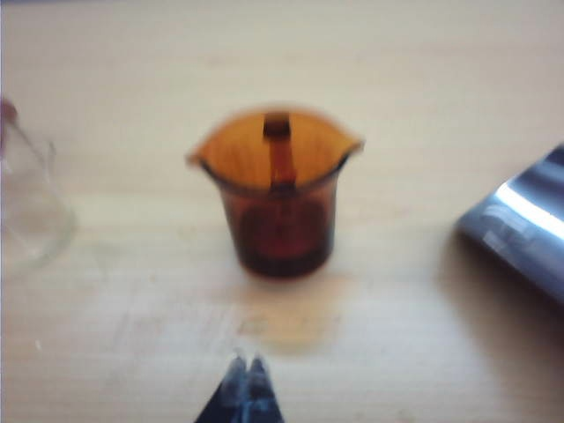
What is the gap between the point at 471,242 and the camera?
20.4 cm

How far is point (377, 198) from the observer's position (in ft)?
0.758

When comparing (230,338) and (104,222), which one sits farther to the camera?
(104,222)

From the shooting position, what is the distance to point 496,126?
0.276 meters

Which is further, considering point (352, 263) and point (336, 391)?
point (352, 263)

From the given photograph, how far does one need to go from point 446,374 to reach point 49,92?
0.368 metres

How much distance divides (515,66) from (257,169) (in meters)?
0.273

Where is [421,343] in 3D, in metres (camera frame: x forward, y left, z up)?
(0.166, -0.056, -0.055)

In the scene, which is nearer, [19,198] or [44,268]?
[44,268]

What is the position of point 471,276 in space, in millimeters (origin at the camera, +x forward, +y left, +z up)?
(189, -87, -31)

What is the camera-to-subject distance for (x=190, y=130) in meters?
0.293

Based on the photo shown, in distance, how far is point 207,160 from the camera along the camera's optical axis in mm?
168

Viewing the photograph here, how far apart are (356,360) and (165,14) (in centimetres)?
45.9

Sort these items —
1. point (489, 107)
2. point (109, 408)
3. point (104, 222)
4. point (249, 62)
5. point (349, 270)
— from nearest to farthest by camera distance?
1. point (109, 408)
2. point (349, 270)
3. point (104, 222)
4. point (489, 107)
5. point (249, 62)

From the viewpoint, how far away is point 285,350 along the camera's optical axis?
16.7cm

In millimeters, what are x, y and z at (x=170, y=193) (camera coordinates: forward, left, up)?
(244, 71, 10)

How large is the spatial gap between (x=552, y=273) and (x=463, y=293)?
37 millimetres

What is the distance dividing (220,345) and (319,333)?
0.042 meters

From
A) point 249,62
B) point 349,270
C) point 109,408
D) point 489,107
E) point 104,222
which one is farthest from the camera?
point 249,62

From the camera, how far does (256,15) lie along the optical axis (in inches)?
17.91

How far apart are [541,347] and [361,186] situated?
119 millimetres

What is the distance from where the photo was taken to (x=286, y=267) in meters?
0.186

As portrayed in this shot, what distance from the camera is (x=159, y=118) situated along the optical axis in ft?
1.011
